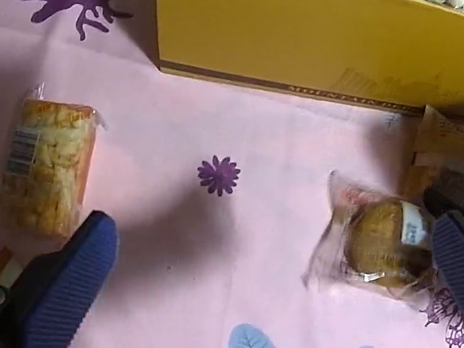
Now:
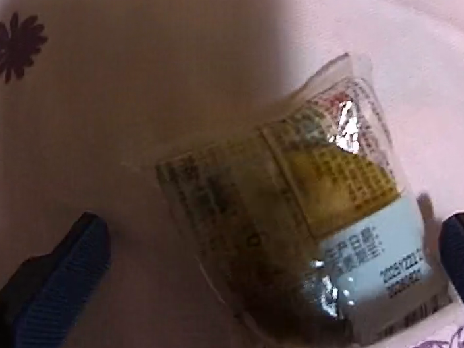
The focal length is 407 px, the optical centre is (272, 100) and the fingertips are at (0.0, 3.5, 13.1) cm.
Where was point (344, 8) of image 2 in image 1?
[380, 140]
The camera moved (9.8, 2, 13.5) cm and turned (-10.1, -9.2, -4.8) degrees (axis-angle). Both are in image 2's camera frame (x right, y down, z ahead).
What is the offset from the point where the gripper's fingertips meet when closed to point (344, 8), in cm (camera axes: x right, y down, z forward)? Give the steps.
In image 1: (380, 140)
Lens distortion: small
With the camera's turn undone = (380, 140) rotated by (10.1, 9.2, 4.8) degrees = (452, 80)
Parallax in x = 452 - 344 = 108 px
Pixels from centre = 452 - 272 = 180 px
Depth = (focal length × move right - pixels from centre × move ahead) / parallax = (407 × 9.8 - 180 × 13.5) / 108 = (3988.6 - 2430) / 108 = 1558.6 / 108 = 14.4 cm
Right of the camera ≈ 2.6 cm
Down from the camera ≈ -3.4 cm
From the fingertips = (right, down, depth) - fingertips = (2.6, -3.4, 14.4) - (0.0, 3.5, 13.1) = (2.6, -6.9, 1.3) cm
Between the fingers? no
